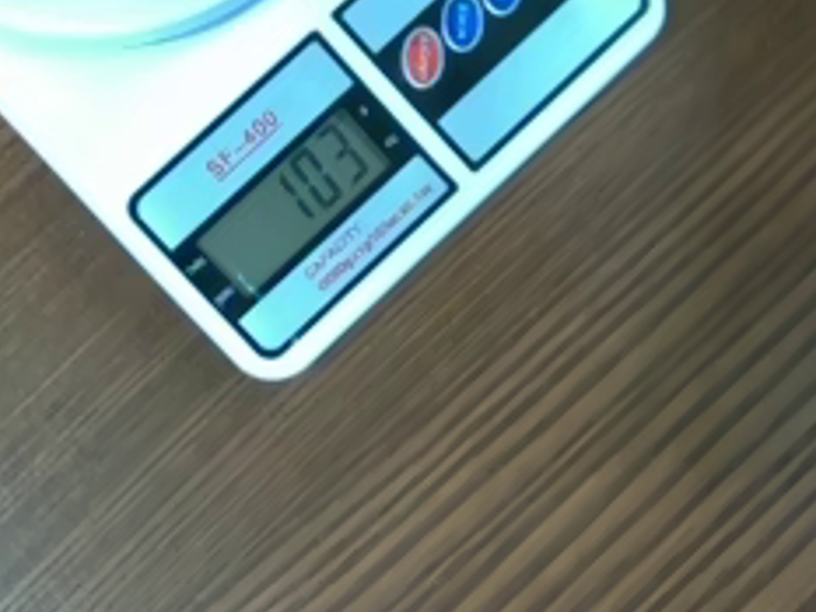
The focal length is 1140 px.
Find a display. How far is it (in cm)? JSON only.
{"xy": [313, 183], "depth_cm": 29.4}
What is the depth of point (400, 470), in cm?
30.8
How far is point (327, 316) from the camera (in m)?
0.294
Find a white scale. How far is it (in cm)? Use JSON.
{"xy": [285, 103], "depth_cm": 29.2}
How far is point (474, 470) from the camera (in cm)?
30.9
